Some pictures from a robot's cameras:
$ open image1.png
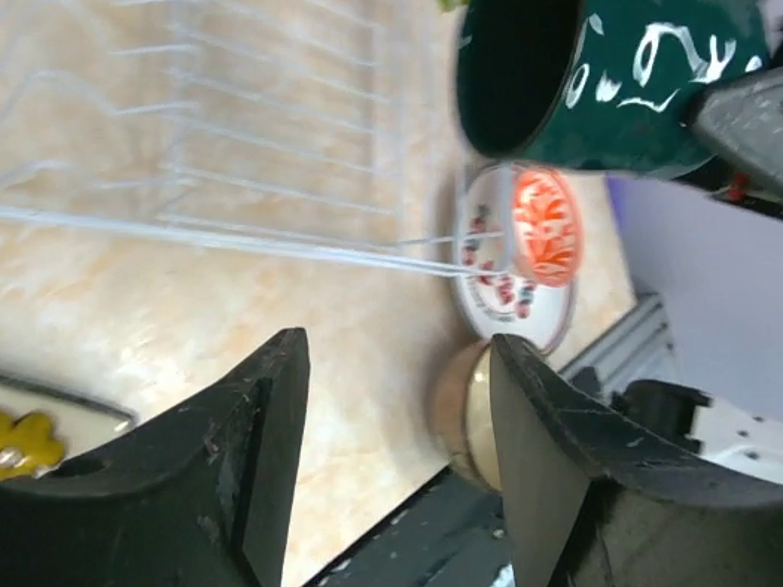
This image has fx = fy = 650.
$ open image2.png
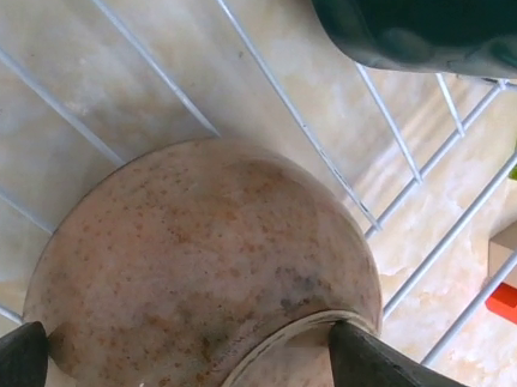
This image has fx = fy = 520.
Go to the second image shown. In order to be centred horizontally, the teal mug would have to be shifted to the left.
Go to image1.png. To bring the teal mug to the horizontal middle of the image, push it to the left.
